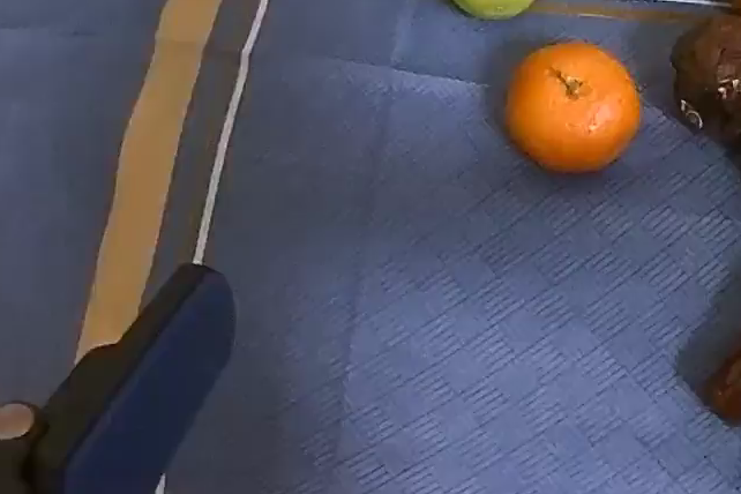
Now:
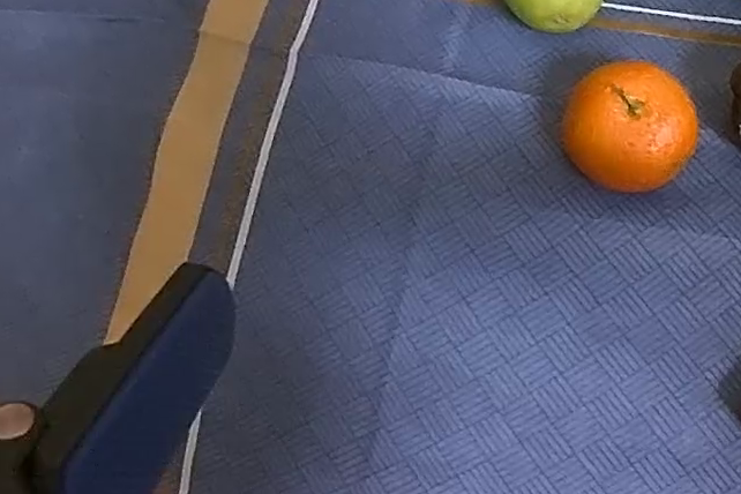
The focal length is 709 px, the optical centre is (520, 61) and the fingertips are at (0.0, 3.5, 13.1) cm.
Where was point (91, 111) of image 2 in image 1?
[59, 121]
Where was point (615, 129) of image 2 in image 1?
[555, 110]
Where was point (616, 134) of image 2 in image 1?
[557, 115]
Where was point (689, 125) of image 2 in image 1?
[630, 102]
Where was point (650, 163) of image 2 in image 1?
[592, 142]
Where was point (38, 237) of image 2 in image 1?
[14, 247]
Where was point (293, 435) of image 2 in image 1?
[263, 428]
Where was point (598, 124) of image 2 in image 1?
[538, 106]
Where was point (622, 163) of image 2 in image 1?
[565, 143]
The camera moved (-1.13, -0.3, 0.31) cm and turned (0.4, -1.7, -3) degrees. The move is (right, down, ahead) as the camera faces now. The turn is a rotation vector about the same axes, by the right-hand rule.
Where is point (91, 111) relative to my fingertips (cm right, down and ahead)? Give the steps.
Same point in image 1: (59, 121)
Lens distortion: too large to triangulate
Estimated depth ≈ 25.1 cm
Right of the camera ≈ -17.5 cm
Down from the camera ≈ 2.0 cm
Offset = (right, down, depth) - fingertips = (-17.5, 2.0, 25.1) - (0.0, 3.5, 13.1) = (-17.5, -1.5, 12.0) cm
Between the fingers? no
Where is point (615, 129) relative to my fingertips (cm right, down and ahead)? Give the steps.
Same point in image 1: (555, 110)
Lens distortion: small
With the camera's turn undone = (555, 110) rotated by (-0.4, 1.7, 3) degrees = (573, 117)
Disparity in x = 573 - 615 = -42 px
Pixels from centre = 573 - 520 = 53 px
Depth = (focal length × move right - pixels from centre × move ahead) / disparity = (709 × (-1.13) - 53 × 0.31) / (-42) = (-801.17 - 16.43) / (-42) = -817.6 / (-42) = 19.5 cm
Right of the camera = (x - centre x) × depth / focal length = (615 - 520) × 19.5 / 709 = 2.6 cm
Down from the camera = (y - centre y) × depth / focal length = (129 - 61) × 19.5 / 709 = 1.9 cm
Offset = (right, down, depth) - fingertips = (2.6, 1.9, 19.5) - (0.0, 3.5, 13.1) = (2.6, -1.6, 6.4) cm
Between the fingers? no
